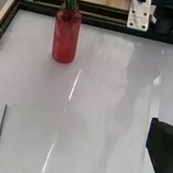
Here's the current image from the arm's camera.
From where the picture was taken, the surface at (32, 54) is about 638 millimeters away.
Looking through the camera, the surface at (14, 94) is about 561 millimeters away.
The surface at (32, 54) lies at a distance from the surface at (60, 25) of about 112 millimeters.
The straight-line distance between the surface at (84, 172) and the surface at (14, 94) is 203 millimeters.
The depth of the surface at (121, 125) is 557 millimeters.
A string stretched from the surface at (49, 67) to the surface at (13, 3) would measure 234 millimeters.
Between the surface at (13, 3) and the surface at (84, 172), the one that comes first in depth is the surface at (84, 172).
